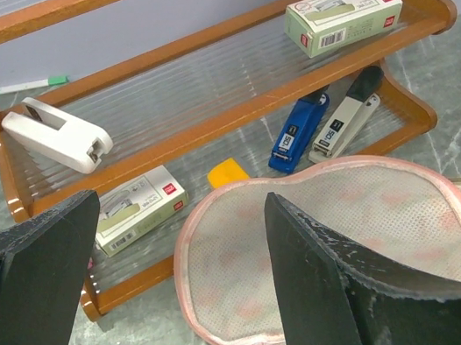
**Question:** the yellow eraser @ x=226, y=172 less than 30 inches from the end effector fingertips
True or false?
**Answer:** True.

